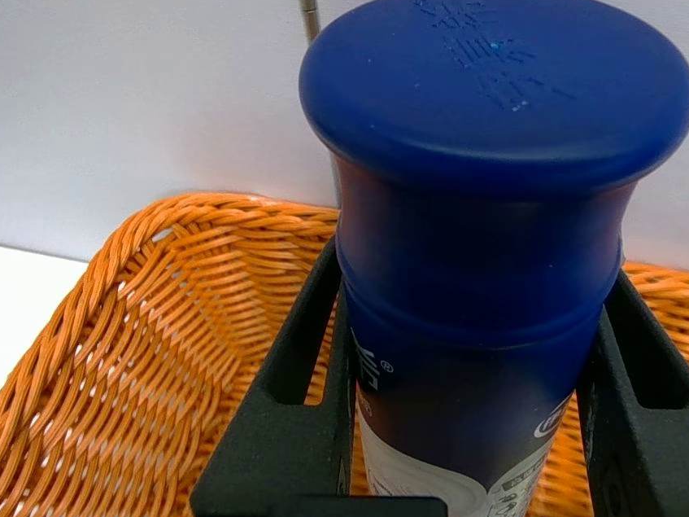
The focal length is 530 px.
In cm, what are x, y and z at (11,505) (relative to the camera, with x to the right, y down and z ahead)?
(-10.3, 7.7, 17.8)

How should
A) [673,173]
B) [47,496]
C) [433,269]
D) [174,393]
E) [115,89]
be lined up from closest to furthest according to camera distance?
1. [433,269]
2. [673,173]
3. [47,496]
4. [115,89]
5. [174,393]

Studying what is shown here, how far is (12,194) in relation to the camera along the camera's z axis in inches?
11.75

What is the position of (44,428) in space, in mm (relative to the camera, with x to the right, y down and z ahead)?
(-99, 57, 188)

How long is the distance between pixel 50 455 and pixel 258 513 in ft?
0.497

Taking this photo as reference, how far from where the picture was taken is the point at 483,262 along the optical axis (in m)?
0.067

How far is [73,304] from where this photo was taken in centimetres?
20.2

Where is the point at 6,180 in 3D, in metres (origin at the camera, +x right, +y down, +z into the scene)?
(-0.167, -0.039, 0.288)

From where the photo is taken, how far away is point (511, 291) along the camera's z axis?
0.070 m

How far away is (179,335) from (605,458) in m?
0.192

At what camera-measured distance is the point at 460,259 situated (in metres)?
0.068

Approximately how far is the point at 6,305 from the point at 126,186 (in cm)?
13.7

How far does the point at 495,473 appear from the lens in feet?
0.333

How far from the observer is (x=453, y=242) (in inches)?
2.61

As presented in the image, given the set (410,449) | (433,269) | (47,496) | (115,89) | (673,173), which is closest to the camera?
(433,269)

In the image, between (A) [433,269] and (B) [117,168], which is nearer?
(A) [433,269]

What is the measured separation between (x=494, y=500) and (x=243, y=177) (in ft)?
0.535

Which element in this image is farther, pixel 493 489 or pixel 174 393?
pixel 174 393

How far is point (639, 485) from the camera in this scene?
2.64 inches

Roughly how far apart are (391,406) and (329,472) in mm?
26

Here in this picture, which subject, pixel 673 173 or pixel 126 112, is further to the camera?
pixel 126 112

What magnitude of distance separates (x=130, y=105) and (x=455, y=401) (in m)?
0.184

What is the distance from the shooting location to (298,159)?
0.209 meters
